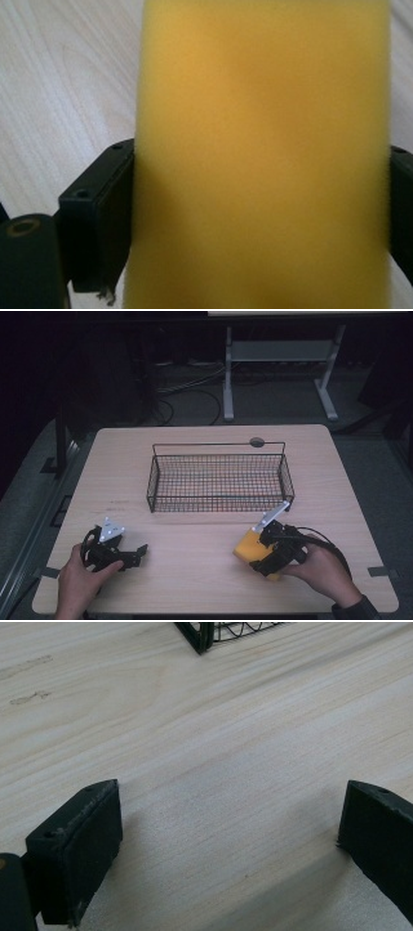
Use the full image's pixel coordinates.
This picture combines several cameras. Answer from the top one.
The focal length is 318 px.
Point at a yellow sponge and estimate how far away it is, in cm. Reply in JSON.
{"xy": [263, 156], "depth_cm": 8.1}
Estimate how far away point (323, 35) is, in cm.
8.2
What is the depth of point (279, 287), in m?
0.079
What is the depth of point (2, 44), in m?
0.170
